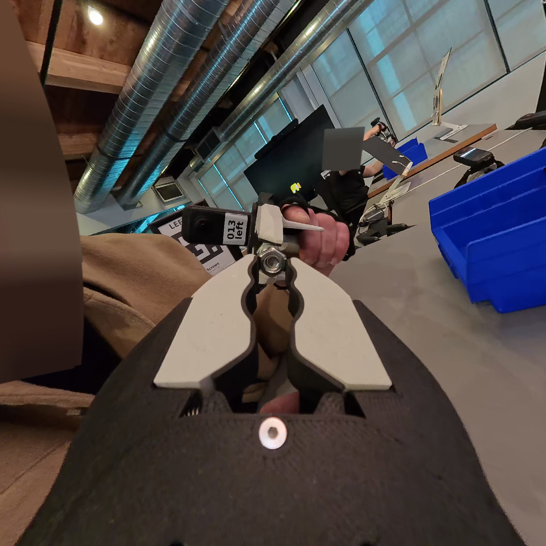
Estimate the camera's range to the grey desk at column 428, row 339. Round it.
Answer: 0.3 m
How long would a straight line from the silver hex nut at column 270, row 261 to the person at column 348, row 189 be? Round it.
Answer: 2.3 m
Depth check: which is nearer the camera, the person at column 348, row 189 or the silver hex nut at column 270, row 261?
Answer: the silver hex nut
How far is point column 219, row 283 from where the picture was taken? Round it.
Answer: 0.1 m
